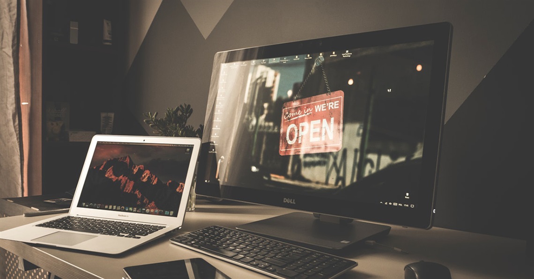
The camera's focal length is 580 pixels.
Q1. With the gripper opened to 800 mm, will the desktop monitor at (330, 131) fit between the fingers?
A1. yes

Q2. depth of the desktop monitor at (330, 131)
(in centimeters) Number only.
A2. 121.2

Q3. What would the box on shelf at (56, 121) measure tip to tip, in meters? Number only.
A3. 0.152

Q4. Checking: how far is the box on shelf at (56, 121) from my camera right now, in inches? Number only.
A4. 88.3

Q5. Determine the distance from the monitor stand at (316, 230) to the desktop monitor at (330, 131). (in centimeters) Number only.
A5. 21.2

